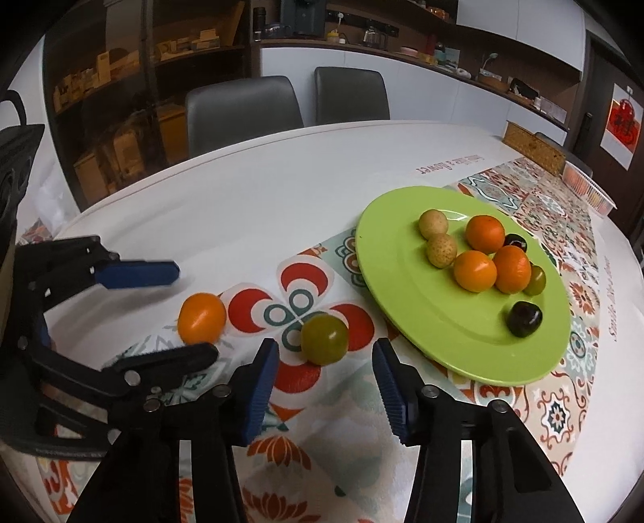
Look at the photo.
<question>Is the green fruit at (325,334)'s pixel column index in the image lower than the small orange fruit at (475,271)'s?
(1) yes
(2) no</question>
<answer>1</answer>
<question>A tray lid slides in from the camera's right side. Which is hidden first: the small orange fruit at (475,271) or the green fruit at (325,334)?
(1) the green fruit
(2) the small orange fruit</question>
<answer>2</answer>
